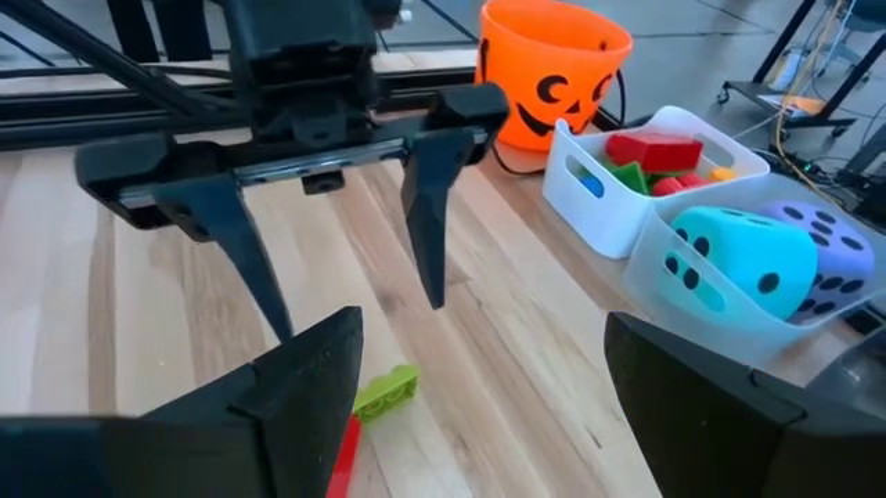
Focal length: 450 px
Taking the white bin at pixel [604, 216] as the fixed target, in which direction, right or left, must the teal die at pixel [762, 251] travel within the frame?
left
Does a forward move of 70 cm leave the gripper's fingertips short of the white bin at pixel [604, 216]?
No.
